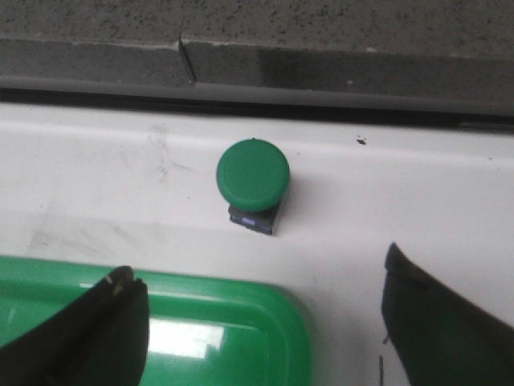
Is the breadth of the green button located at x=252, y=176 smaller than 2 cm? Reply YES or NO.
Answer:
NO.
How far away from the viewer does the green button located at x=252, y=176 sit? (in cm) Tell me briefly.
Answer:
From the viewpoint of this photo, the green button located at x=252, y=176 is 20.4 cm away.
